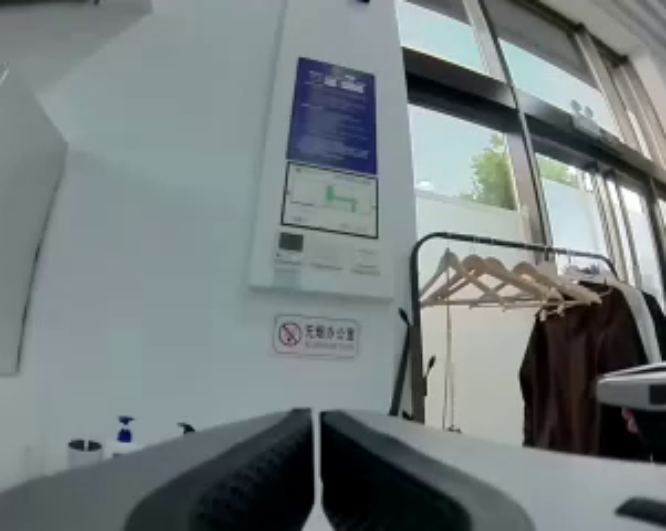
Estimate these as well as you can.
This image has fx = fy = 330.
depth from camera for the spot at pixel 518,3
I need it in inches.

113.1

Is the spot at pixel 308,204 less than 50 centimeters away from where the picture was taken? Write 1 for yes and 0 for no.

0

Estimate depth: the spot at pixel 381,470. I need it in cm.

7.9

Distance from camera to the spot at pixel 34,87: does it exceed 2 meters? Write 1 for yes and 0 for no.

0

